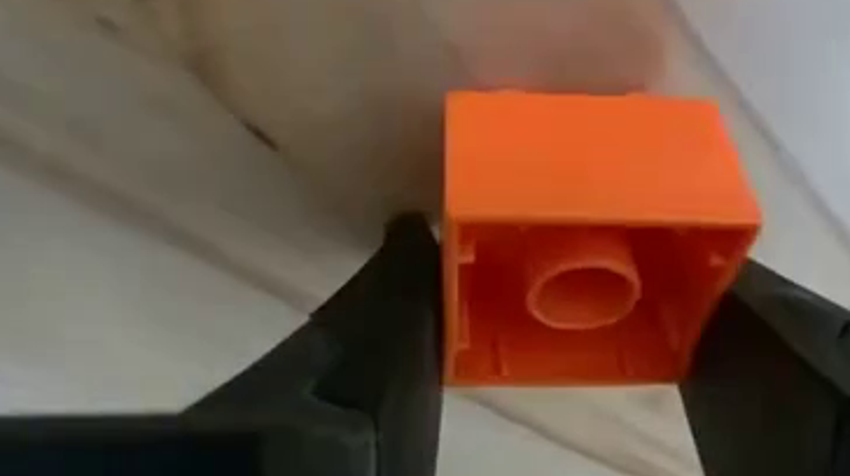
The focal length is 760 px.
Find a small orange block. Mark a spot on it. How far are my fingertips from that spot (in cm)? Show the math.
Where the fingertips would meet: at (565, 259), depth ≈ 10.9 cm
Small orange block: at (603, 215), depth ≈ 7.7 cm
Forward = object depth − fingertip depth = 7.7 − 10.9 = -3.2 cm
Right of the fingertips ≈ 0.1 cm
Down from the fingertips ≈ -1.0 cm
Straight-line distance = √(forward² + right² + down²) = √((-3.2)² + 0.1² + (-1.0)²) = 3.4 cm
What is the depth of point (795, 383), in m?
0.07
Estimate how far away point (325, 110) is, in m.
0.10
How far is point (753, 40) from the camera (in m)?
0.10
